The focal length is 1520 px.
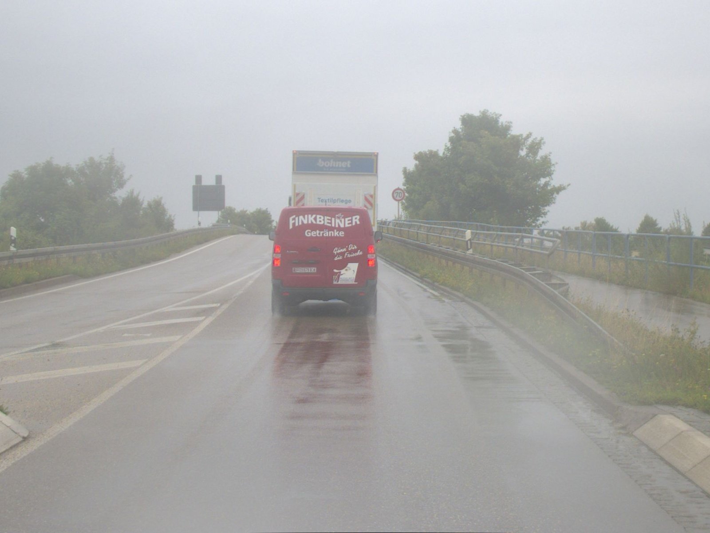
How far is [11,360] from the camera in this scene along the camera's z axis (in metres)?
18.5

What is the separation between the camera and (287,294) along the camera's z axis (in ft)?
84.0

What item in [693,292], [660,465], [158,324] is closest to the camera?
[660,465]

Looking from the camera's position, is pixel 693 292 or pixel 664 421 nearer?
pixel 664 421

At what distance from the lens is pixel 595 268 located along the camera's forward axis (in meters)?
41.6

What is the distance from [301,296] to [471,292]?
9.00 meters

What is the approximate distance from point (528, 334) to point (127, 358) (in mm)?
6302

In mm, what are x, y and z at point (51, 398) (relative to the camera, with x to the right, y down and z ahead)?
(-2877, 1242, 14454)

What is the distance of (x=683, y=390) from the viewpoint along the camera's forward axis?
43.7 feet

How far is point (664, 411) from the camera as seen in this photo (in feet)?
41.3

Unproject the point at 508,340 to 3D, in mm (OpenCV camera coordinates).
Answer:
(2276, 1082, 22499)

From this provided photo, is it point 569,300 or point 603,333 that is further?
point 569,300

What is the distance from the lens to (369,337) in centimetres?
2564

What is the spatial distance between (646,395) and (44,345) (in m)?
9.87

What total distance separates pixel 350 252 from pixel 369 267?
1.36 ft

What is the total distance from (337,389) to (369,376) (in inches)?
22.7

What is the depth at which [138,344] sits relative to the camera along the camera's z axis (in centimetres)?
2086

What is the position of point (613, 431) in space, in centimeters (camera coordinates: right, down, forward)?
(210, 133, 1238)

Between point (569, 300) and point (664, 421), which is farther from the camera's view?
point (569, 300)

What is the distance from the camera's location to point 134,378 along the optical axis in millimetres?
16307

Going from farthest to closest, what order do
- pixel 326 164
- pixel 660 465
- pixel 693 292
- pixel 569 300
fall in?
pixel 326 164, pixel 693 292, pixel 569 300, pixel 660 465

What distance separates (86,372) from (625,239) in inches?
923

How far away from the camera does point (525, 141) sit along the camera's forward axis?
74.5 m
